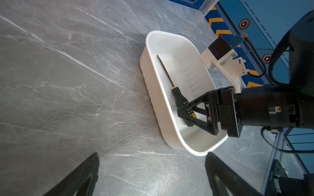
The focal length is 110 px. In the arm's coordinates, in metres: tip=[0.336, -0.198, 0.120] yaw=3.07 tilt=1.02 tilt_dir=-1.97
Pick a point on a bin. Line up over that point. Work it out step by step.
Bin: at (152, 95)
Spot straight below the gripper: (123, 158)
Offset right in the picture ≈ 0.041 m
Offset up in the picture ≈ 0.108 m
Picture right, in the arm's axes = (cos(yaw), sin(yaw)) = (cos(3.07), sin(3.07)) = (-0.997, 0.072)
Picture up, in the arm's axes = (-sin(yaw), cos(yaw)) = (-0.072, -0.997)
Move = offset right × picture right + offset up × picture up = 0.041 × (-0.997, 0.072) + 0.108 × (-0.072, -0.997) = (-0.049, -0.105) m
New position = tip + move = (0.336, -0.198) + (-0.049, -0.105) = (0.287, -0.303) m
Distance to move = √((-0.049)² + (-0.105)²) = 0.116 m
Lined up before moving (within 0.02 m)? 0.116 ≥ 0.02, so no
